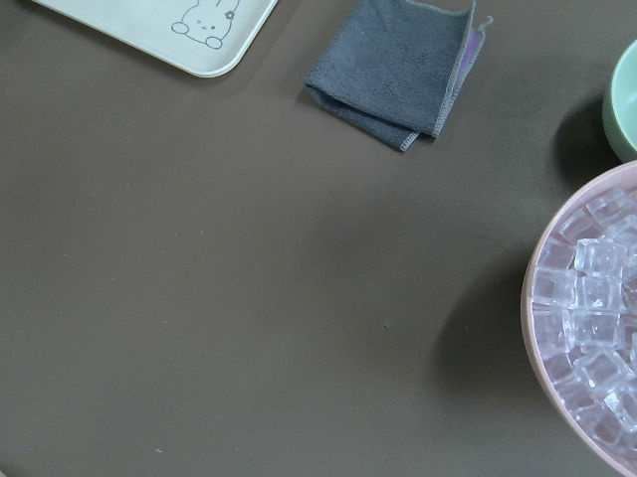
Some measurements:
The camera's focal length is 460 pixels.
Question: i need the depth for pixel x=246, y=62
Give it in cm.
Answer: 44.3 centimetres

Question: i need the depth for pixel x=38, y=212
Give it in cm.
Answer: 43.1 centimetres

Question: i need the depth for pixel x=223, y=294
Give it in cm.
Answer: 39.0 centimetres

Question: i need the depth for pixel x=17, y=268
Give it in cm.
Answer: 41.9 centimetres

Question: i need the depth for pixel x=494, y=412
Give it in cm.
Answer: 34.4 centimetres

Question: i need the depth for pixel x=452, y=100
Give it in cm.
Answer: 39.9 centimetres

